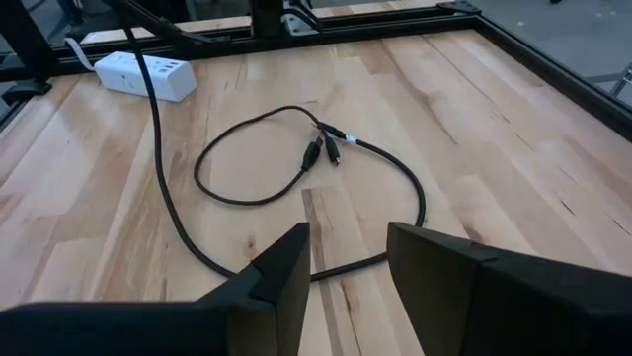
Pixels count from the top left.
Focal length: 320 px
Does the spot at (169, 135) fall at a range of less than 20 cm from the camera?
No
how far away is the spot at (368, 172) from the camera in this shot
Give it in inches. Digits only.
12.9
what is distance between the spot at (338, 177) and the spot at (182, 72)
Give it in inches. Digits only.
10.7
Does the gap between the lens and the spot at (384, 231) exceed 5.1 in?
Yes
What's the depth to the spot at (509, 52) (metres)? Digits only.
0.496
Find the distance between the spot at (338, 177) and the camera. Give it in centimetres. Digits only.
32.4
